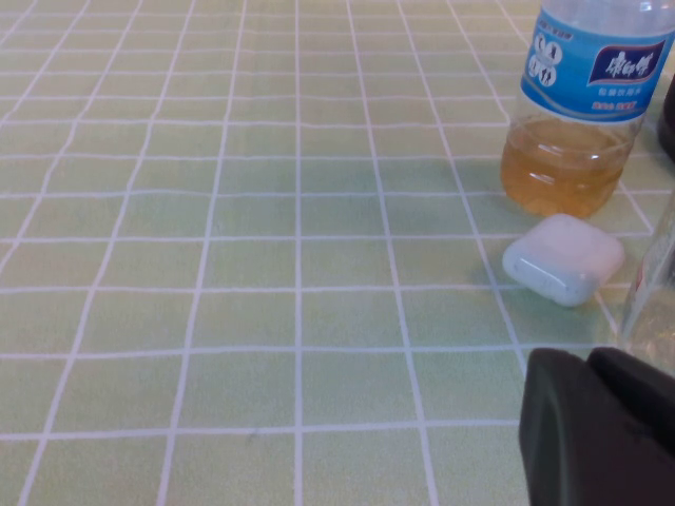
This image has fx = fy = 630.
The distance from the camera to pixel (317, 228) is 34.5 cm.
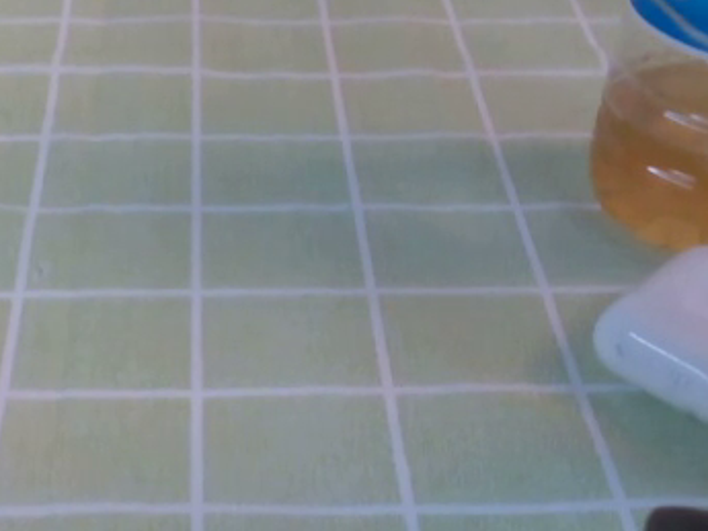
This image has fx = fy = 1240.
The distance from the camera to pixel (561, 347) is 32.9 cm.
